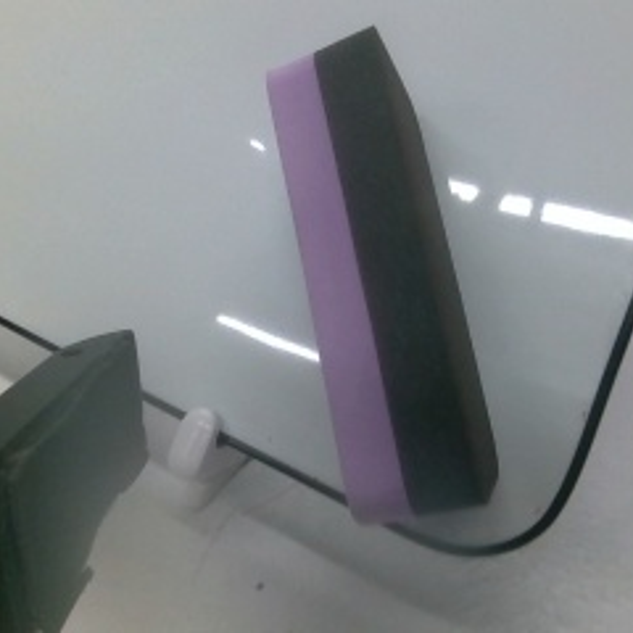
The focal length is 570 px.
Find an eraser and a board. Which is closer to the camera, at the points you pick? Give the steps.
Eraser: at (394, 278), depth: about 12.0 cm
Board: at (51, 159), depth: about 21.7 cm
Compare the depths: 12.0 < 21.7
Closer to the camera: eraser
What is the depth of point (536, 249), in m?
0.155
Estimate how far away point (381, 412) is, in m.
0.118
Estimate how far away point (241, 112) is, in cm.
19.1
